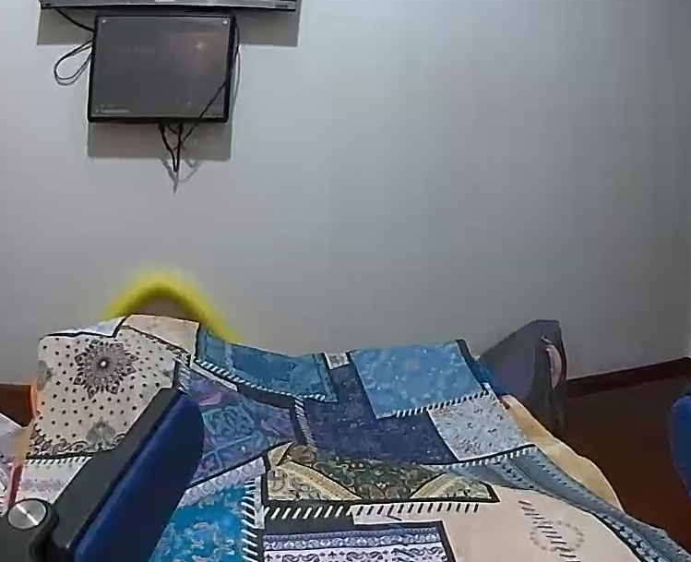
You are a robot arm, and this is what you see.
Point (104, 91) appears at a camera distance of 136.9cm.
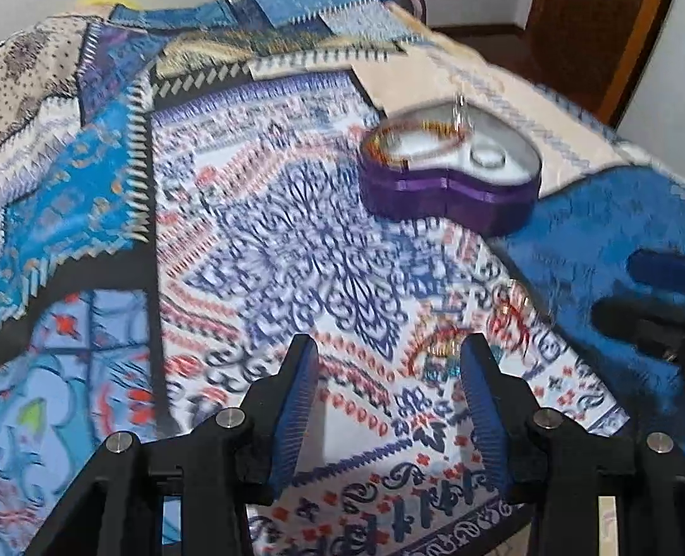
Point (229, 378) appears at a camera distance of 13.8cm.
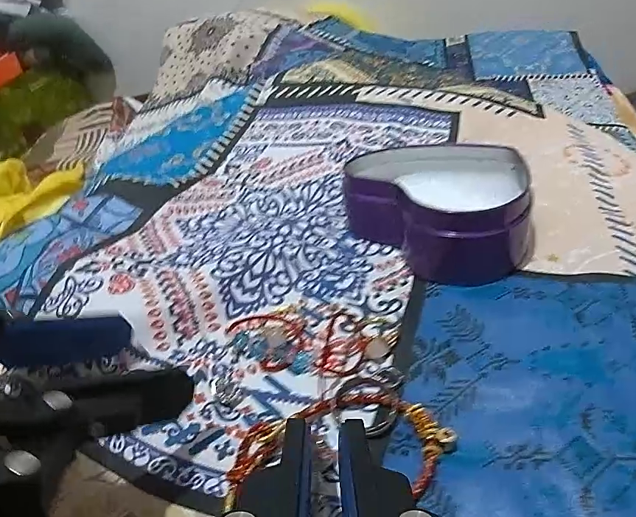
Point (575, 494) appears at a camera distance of 10.6cm.
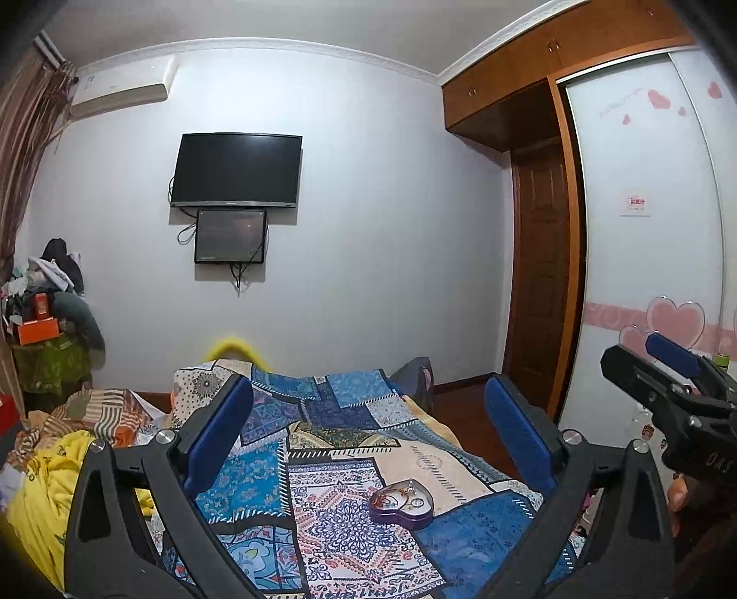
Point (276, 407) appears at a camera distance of 75.3cm.
